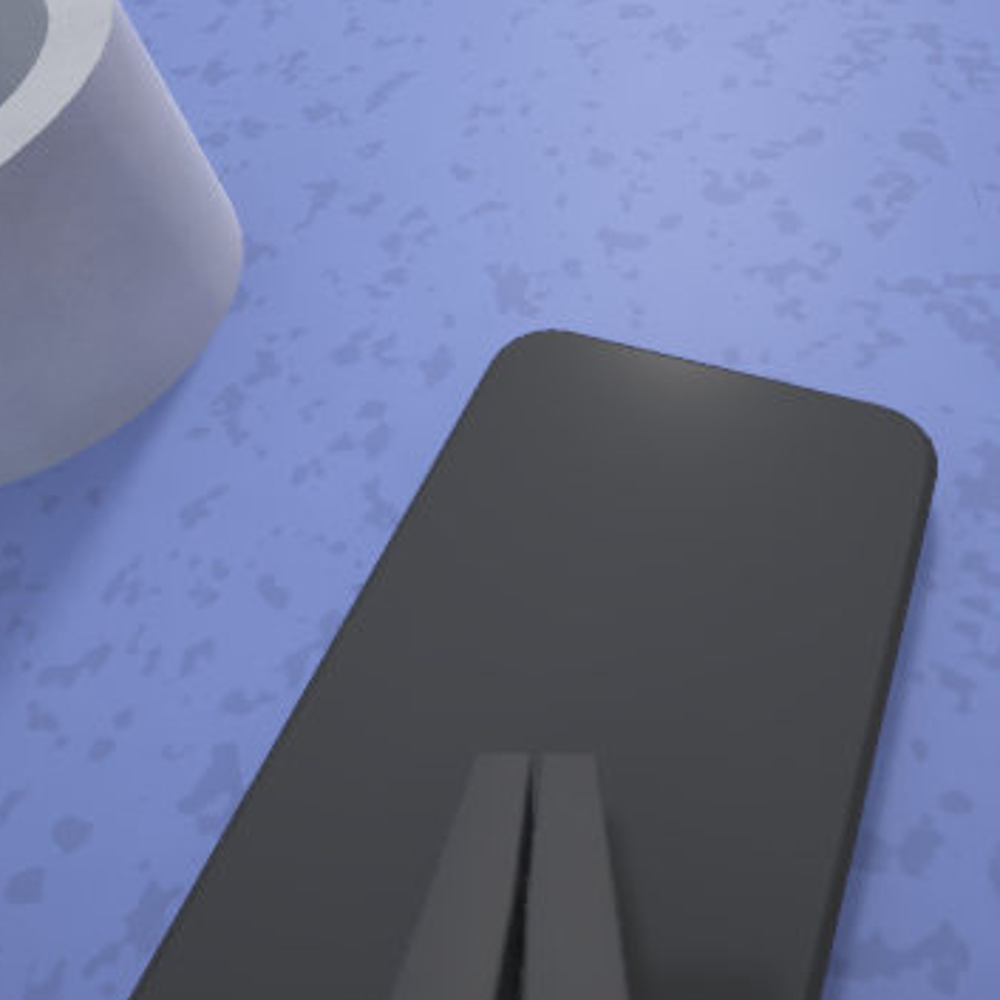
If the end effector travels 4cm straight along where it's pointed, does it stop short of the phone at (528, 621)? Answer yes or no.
no
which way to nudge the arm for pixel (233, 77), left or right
left
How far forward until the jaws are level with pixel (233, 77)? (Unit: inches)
6.3in
